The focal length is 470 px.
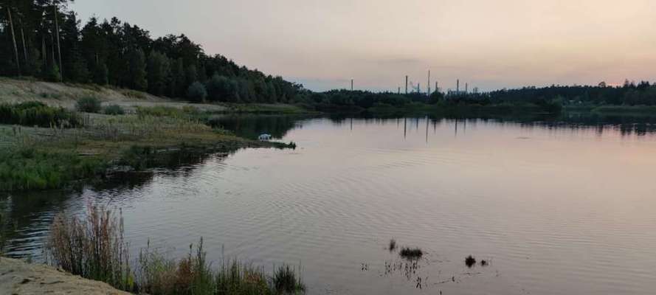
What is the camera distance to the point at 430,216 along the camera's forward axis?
17703mm

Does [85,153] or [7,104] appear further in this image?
[7,104]

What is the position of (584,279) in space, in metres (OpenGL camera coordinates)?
(6.32, -3.27, -11.72)

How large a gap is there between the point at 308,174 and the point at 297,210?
8.67m

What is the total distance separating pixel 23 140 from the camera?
1046 inches

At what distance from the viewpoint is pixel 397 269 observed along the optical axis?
11.9 m

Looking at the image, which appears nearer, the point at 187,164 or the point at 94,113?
the point at 187,164

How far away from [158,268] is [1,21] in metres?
81.2

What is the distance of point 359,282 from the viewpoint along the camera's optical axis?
1107cm

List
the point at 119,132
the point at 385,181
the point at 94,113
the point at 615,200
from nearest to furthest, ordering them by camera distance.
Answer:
1. the point at 615,200
2. the point at 385,181
3. the point at 119,132
4. the point at 94,113

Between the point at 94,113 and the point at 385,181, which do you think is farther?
the point at 94,113

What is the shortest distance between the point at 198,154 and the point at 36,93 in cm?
4162

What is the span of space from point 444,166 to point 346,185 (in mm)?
10602

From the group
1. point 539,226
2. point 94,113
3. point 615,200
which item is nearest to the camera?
point 539,226

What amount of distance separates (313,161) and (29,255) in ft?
72.4

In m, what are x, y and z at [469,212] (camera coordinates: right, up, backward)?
(5.51, -2.51, -18.45)

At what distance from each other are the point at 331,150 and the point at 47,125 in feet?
71.6

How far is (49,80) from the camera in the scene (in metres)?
72.8

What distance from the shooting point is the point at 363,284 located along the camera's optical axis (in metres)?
11.0

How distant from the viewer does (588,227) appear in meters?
16.5

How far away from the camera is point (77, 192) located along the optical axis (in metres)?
19.2

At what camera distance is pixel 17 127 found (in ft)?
104

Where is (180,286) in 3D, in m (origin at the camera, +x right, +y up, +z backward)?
(-2.84, -2.68, -9.14)
